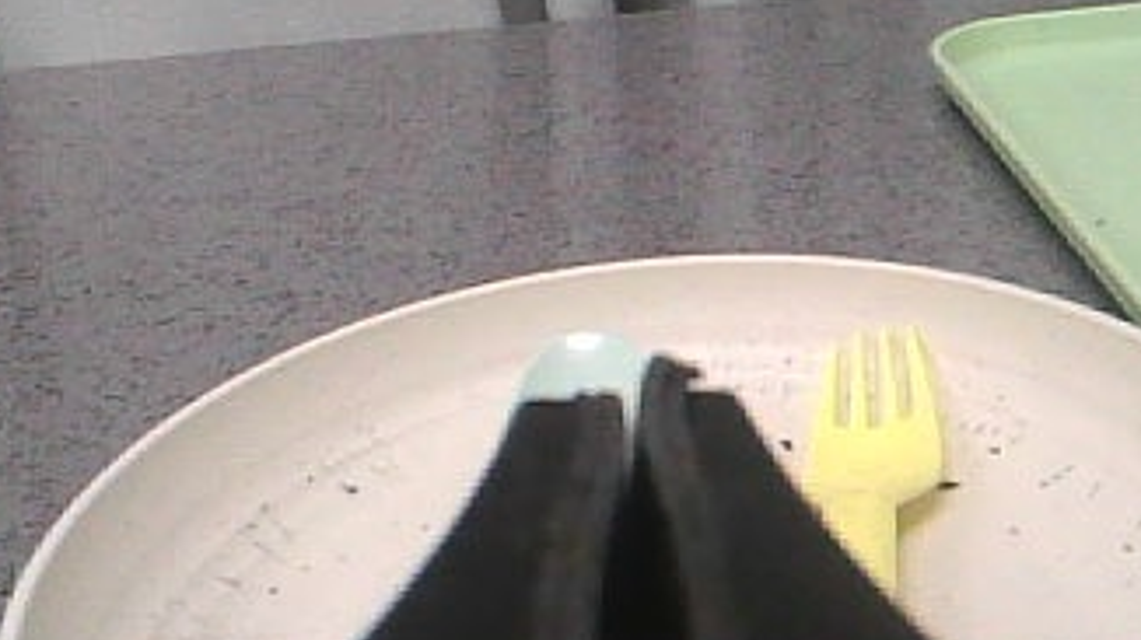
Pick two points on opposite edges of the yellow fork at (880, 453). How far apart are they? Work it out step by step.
Actual size ≈ 2.7 cm
Endpoints: (809, 434), (945, 470)
Apparent size = √((945 − 809)² + (470 − 434)²) = 141 px
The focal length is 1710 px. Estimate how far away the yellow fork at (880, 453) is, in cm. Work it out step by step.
Distance from the camera = focal length × actual size ÷ apparent size = 1710 × 2.7 ÷ 141 = 32.7 cm
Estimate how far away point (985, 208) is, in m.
0.443
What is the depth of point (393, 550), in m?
0.308
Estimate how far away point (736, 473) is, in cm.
10.5
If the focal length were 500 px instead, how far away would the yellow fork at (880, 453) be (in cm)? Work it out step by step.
Distance from the camera = focal length × actual size ÷ apparent size = 500 × 2.7 ÷ 141 = 9.6 cm
